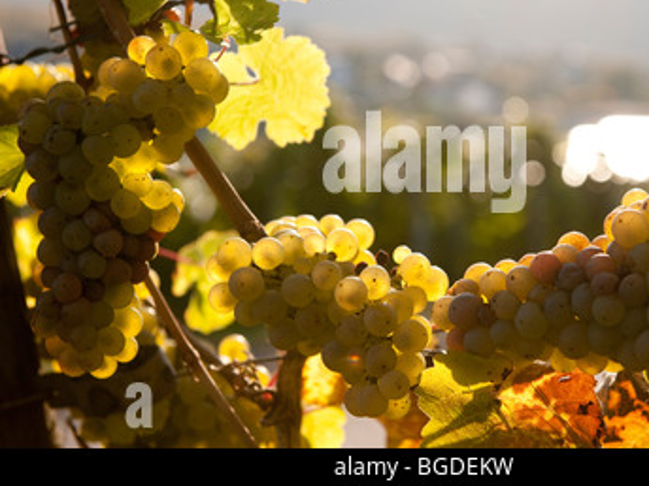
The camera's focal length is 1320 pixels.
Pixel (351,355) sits 20.6 in from the camera.
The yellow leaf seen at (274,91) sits 26.6 in from the camera.
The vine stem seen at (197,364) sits 23.3 in from the camera.
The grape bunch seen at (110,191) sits 20.5 in from the camera.
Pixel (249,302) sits 20.9 in from the camera.
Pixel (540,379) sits 21.6 in from the camera.
